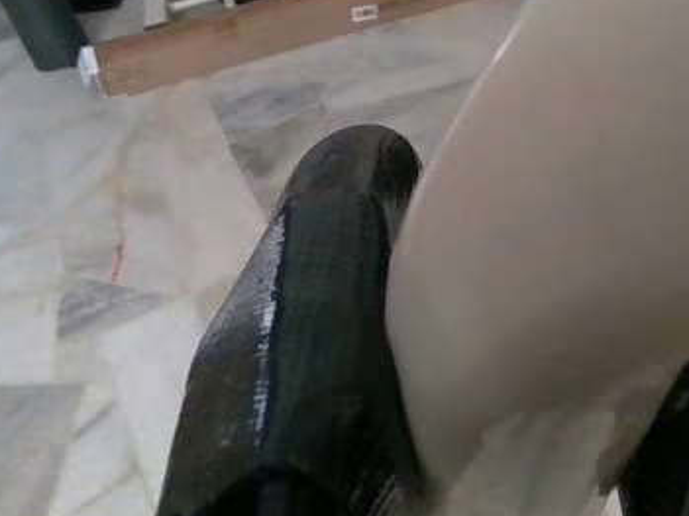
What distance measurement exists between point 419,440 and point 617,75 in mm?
40

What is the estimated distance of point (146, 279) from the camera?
3.775ft

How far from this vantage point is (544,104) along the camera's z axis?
3.01 inches

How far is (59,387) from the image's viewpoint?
3.467 ft

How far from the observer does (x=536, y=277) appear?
81mm

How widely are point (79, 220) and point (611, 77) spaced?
127.5cm

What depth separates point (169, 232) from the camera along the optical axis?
47.49 inches

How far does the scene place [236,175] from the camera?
4.133ft

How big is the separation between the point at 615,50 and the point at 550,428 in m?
0.04

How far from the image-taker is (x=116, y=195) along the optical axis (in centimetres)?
129.2

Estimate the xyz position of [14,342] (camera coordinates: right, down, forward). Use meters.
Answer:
(-0.445, 0.111, 1.125)

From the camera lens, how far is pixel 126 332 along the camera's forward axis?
3.591 feet

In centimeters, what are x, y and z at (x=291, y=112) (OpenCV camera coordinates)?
(-8.8, -24.7, 134.0)

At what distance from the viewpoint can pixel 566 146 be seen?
7.5 cm

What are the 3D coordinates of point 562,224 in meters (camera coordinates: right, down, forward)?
(0.021, -0.003, 0.077)

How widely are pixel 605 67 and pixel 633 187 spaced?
0.01 metres

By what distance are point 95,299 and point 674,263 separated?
114.0 cm
